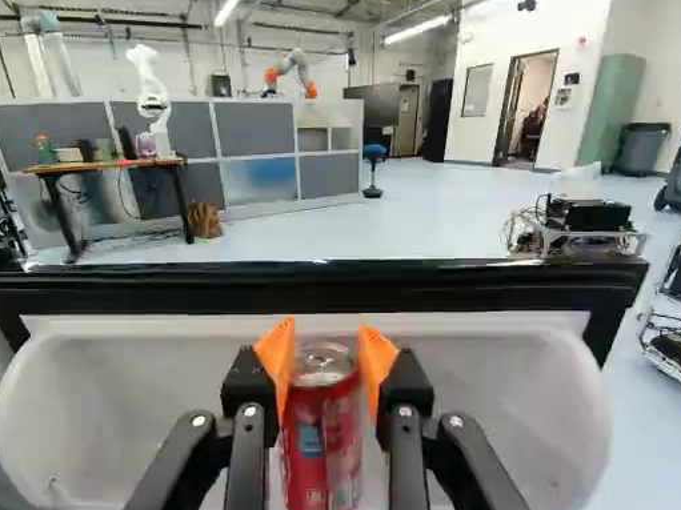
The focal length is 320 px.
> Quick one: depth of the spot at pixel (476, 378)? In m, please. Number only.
0.236
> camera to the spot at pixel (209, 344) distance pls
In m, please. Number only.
0.225
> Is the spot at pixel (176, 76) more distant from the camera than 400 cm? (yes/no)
yes
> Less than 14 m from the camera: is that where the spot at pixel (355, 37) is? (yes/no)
yes
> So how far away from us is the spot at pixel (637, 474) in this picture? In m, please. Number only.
0.870
